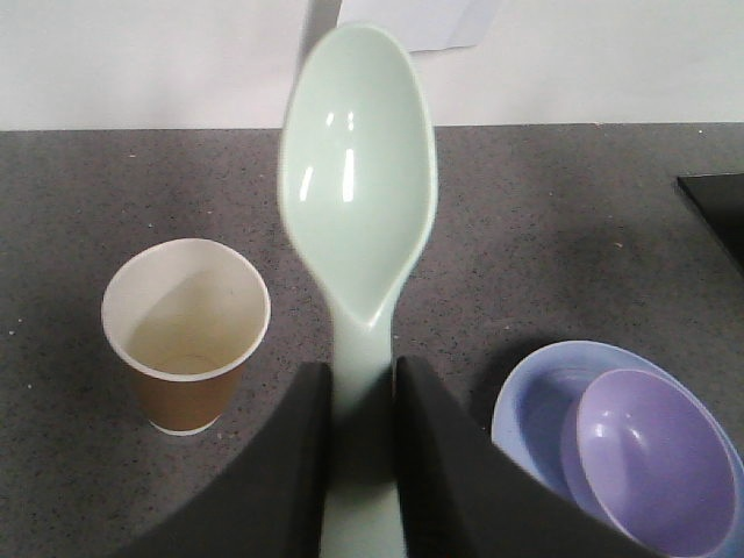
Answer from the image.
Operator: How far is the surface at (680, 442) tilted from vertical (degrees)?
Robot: 23
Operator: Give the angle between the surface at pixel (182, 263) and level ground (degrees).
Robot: 76
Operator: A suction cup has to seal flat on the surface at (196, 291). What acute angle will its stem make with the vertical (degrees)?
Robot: 80
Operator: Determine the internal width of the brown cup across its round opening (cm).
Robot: 8.1
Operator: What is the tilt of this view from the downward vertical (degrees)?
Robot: 37
